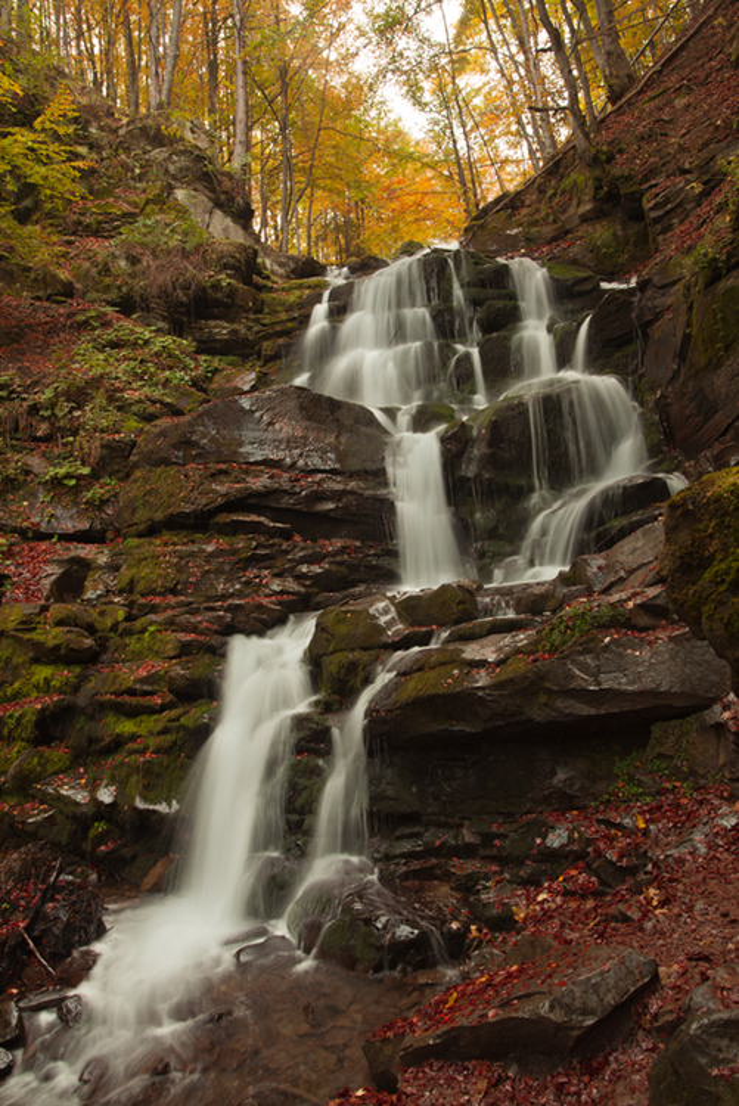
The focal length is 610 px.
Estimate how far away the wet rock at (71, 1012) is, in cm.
474.6
